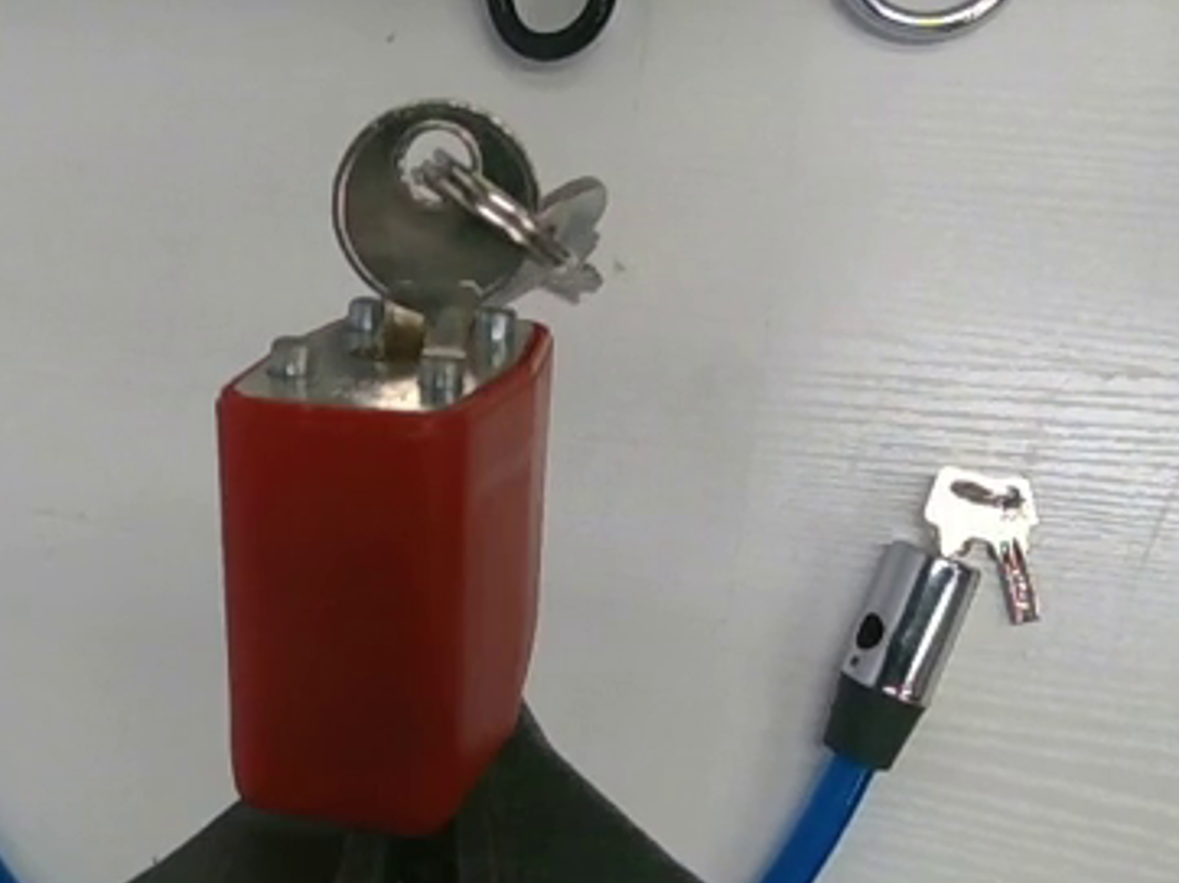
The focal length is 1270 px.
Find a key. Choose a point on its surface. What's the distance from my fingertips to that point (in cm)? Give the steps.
Where the fingertips would meet: at (423, 666), depth ≈ 14.9 cm
Key: at (975, 506), depth ≈ 35.0 cm
Forward = object depth - fingertip depth = 35.0 - 14.9 = 20.1 cm
Right of the fingertips ≈ 14.8 cm
Down from the fingertips ≈ -1.9 cm
Total distance = sqrt(forward^2 + right^2 + down^2) = sqrt(20.1^2 + 14.8^2 + (-1.9)^2) = 25.0 cm
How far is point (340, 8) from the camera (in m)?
0.408
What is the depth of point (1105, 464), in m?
0.344
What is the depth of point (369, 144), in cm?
9.0
